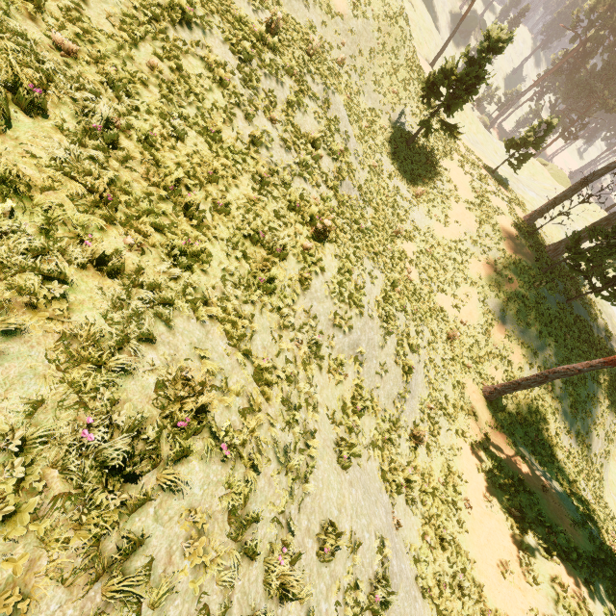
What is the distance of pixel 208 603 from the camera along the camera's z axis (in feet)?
9.86

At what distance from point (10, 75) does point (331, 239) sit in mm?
8039

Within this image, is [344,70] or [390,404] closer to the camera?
[390,404]

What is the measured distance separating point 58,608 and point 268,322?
5.07m

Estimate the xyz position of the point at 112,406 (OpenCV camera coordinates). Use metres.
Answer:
(-1.83, 0.92, 2.88)

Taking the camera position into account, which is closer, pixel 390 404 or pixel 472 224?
pixel 390 404

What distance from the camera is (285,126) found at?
36.0 ft

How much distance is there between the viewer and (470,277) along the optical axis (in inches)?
862

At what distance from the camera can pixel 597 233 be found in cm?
2167

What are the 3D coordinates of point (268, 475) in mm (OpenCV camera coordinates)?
(-575, 2418, 4434)

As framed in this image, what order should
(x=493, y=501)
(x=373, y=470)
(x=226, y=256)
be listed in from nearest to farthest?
(x=226, y=256) < (x=373, y=470) < (x=493, y=501)

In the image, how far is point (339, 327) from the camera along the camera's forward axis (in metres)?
9.33

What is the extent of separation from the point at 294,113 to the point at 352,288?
23.9 ft

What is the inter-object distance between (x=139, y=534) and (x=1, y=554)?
2.82 feet

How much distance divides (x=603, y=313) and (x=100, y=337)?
132 ft

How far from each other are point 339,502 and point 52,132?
306 inches

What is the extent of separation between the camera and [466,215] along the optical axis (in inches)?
965

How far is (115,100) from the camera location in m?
5.89

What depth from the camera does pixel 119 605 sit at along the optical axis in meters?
2.37

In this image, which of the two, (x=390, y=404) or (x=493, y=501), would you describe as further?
(x=493, y=501)

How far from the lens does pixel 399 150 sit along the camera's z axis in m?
25.1

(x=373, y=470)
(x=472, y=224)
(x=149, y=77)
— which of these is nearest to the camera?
(x=149, y=77)

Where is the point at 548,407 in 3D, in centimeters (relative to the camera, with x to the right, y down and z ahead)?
(1617, 671, 2073)
